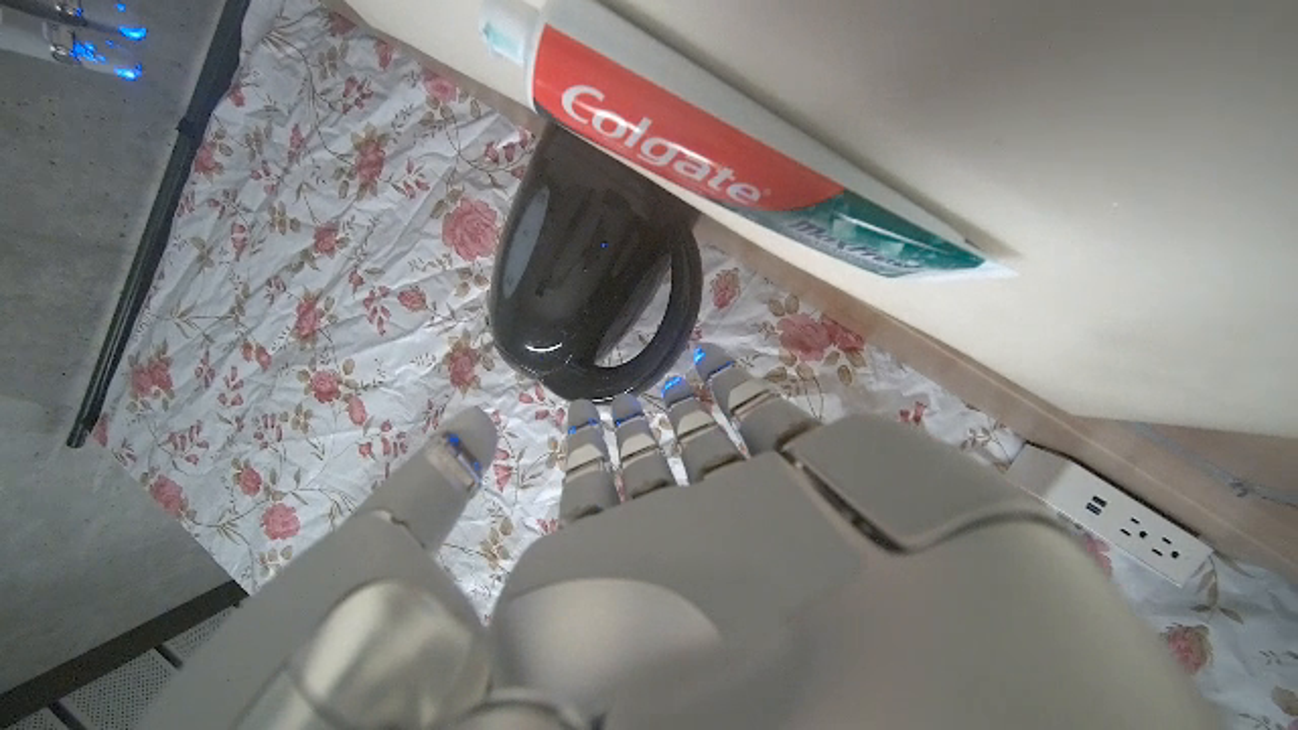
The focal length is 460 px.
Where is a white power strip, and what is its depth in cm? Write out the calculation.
Pixel: (1106, 516)
Edges: (1097, 537), (1124, 492)
Apparent size = sqrt((1124 - 1097)**2 + (537 - 492)**2) = 52 px
Real size ~ 5.0 cm
Depth = focal length * real size / apparent size = 460 * 5.0 / 52 = 44.2 cm
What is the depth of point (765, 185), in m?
0.156
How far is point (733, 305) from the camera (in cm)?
56.3
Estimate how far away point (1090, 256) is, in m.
0.119
